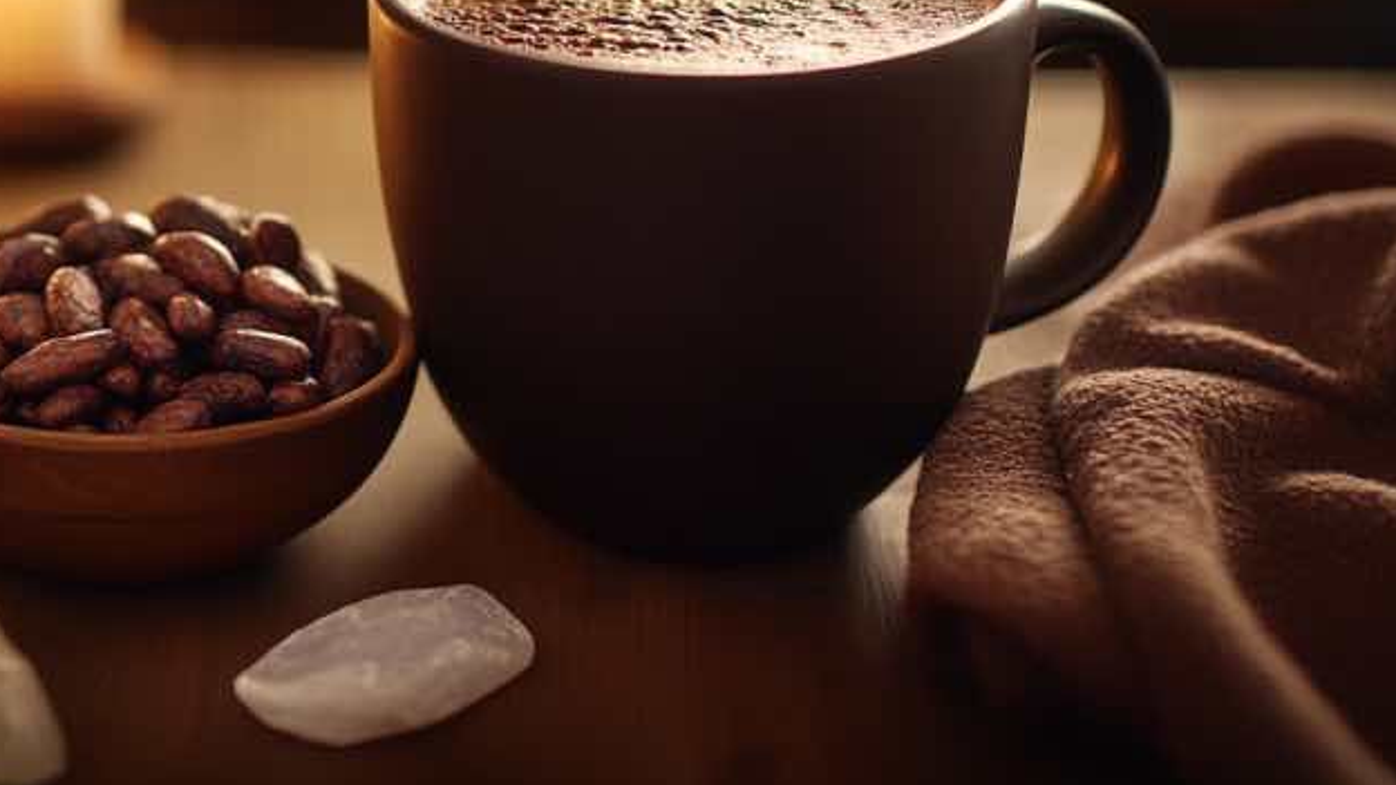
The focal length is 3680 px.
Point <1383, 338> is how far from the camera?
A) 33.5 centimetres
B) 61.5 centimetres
B
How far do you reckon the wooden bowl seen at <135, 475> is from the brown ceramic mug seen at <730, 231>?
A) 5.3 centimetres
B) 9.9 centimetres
B
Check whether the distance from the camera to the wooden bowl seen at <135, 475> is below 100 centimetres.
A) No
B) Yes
B
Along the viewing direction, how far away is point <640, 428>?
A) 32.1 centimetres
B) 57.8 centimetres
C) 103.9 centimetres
B
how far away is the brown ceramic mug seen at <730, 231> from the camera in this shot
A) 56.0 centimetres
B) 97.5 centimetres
A
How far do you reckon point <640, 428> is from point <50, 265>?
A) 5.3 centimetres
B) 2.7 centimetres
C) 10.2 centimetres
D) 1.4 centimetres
C
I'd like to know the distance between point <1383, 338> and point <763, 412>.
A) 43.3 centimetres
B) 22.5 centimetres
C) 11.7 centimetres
C
